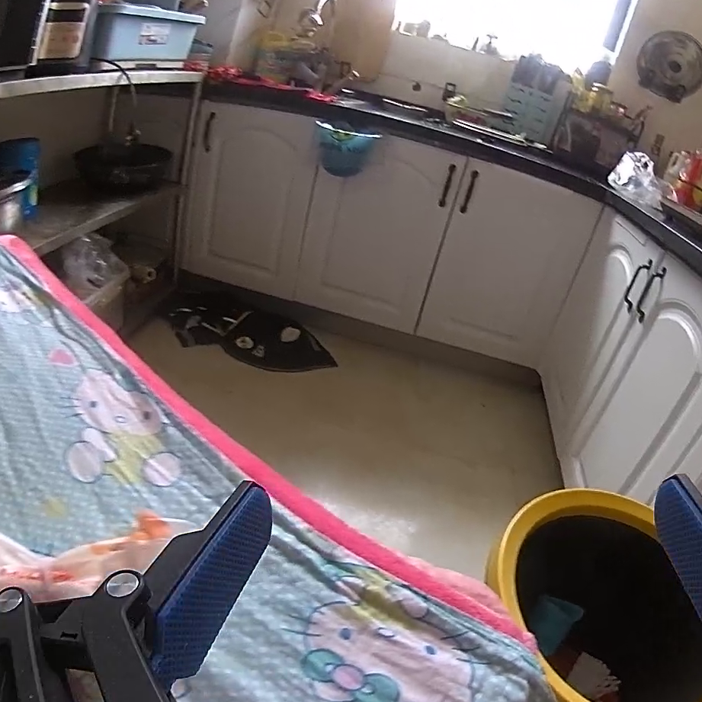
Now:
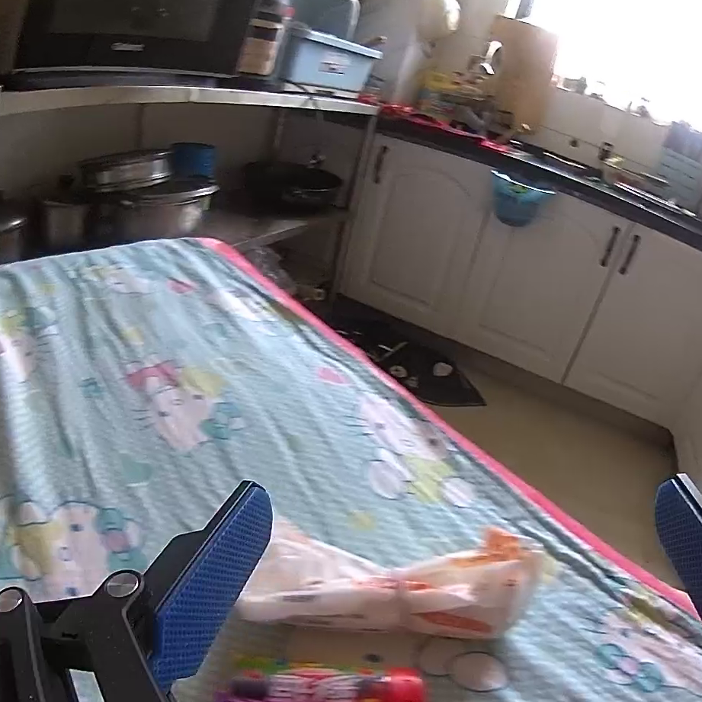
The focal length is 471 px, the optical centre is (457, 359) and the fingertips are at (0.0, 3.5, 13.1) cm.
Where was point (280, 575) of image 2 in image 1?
out of view
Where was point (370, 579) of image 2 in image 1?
[18, 569]
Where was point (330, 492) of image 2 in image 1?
[31, 480]
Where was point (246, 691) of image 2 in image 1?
out of view
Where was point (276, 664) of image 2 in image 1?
out of view
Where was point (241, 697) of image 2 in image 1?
out of view
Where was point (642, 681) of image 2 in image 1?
[366, 698]
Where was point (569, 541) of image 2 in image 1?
[283, 519]
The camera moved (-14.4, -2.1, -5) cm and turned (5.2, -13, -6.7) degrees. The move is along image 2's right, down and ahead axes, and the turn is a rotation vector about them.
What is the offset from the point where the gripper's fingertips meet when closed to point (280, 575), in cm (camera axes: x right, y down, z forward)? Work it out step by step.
In image 1: out of view, so can't triangulate
Estimated depth ≈ 19.4 cm
Right of the camera ≈ -8.3 cm
Down from the camera ≈ 10.2 cm
From the fingertips = (right, down, depth) − fingertips = (-8.3, 10.2, 19.4) − (0.0, 3.5, 13.1) = (-8.3, 6.7, 6.3) cm
Would the fingertips close on that exact spot? no
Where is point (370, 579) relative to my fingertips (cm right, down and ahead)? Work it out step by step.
In image 1: (18, 569)
Lens distortion: too large to triangulate
Estimated depth ≈ 21.9 cm
Right of the camera ≈ -4.4 cm
Down from the camera ≈ 11.2 cm
From the fingertips = (right, down, depth) − fingertips = (-4.4, 11.2, 21.9) − (0.0, 3.5, 13.1) = (-4.4, 7.7, 8.8) cm
Would the fingertips close on that exact spot? no
